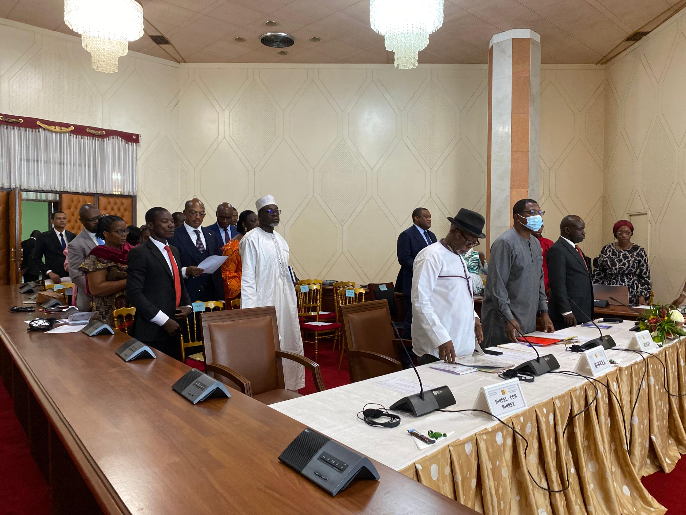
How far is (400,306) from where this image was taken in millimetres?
5734

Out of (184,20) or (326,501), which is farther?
(184,20)

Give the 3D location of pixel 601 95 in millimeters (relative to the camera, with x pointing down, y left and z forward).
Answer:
(-2608, -4172, 7906)

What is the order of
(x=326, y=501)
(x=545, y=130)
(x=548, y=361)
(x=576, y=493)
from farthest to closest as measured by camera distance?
(x=545, y=130), (x=548, y=361), (x=576, y=493), (x=326, y=501)

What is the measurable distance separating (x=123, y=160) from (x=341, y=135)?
344cm

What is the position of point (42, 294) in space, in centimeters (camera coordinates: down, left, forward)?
(34, 276, 449)

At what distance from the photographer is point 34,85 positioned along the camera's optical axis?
22.0 feet

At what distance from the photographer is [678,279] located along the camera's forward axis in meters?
6.19

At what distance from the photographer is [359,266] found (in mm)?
8133

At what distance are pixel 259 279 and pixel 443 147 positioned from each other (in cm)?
523

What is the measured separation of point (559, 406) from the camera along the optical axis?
1.96 m

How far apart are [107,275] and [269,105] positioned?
533cm

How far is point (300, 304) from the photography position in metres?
5.81

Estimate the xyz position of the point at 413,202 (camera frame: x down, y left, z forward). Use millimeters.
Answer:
(-911, -1163, 8109)

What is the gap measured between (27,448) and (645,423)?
11.7ft

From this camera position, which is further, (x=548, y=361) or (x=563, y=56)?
(x=563, y=56)

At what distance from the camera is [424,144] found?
809cm

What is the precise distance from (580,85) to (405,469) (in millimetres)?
8229

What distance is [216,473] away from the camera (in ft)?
4.02

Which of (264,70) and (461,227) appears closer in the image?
(461,227)

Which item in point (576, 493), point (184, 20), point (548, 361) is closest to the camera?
point (576, 493)

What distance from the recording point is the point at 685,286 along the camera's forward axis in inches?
173

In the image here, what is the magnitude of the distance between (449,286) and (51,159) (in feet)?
21.1
